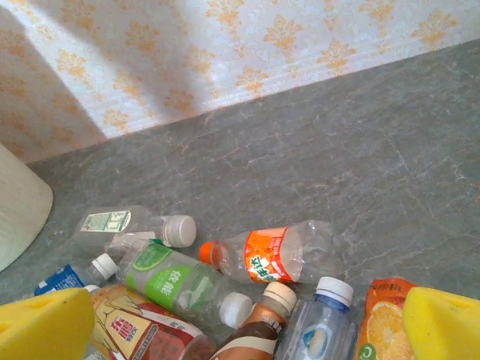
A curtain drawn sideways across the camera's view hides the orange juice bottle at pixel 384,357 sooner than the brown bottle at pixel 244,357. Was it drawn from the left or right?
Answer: right
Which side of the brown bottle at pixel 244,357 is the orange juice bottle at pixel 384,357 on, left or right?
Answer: right
